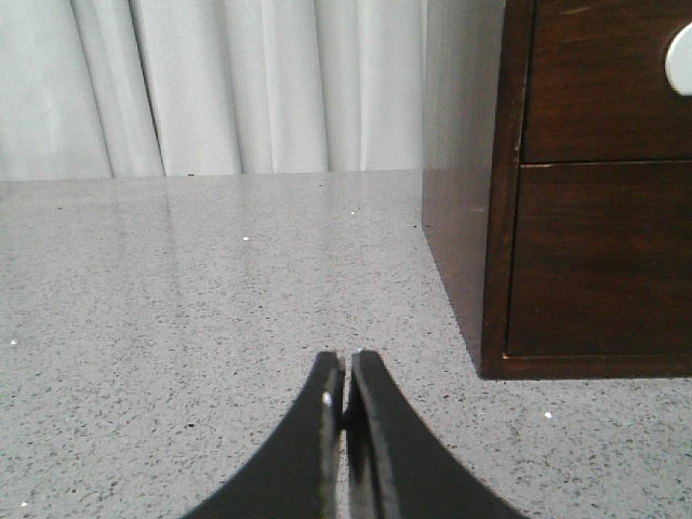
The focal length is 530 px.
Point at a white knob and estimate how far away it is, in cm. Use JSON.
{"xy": [674, 65], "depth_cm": 22.8}
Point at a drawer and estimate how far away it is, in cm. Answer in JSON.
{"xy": [601, 102], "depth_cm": 23.6}
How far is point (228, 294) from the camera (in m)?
0.393
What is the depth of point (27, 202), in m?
0.642
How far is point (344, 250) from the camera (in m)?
0.469
